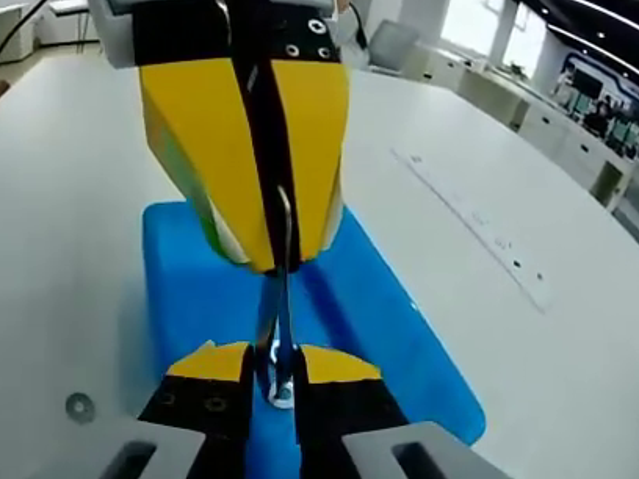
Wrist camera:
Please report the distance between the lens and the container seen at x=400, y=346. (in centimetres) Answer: 16.1 cm.
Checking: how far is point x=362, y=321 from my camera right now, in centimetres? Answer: 18.7 cm.
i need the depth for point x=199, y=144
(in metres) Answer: 0.059 m.
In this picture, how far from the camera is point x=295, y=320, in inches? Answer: 7.7 in.
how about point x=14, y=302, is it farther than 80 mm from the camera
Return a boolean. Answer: True
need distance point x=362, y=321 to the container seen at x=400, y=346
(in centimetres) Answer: 3.2 cm.
